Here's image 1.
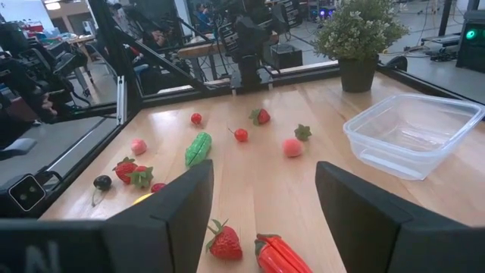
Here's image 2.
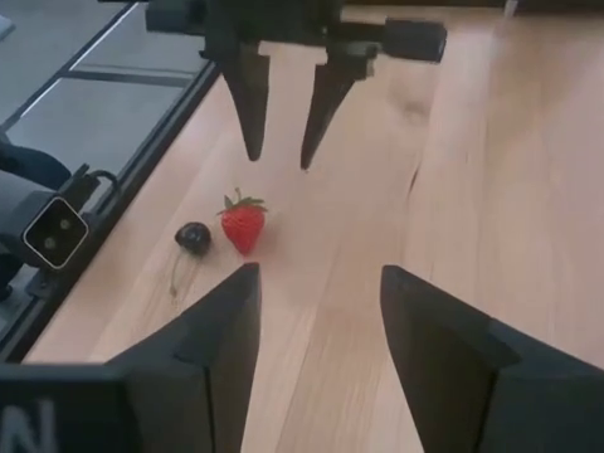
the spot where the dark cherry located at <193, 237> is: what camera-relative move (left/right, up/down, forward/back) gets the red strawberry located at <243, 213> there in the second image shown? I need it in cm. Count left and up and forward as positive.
3.8, -1.8, 0.8
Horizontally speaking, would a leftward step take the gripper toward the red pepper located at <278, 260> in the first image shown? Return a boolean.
false
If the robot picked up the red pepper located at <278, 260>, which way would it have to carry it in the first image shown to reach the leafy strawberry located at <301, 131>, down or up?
up
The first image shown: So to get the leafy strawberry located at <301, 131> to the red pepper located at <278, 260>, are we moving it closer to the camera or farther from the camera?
closer
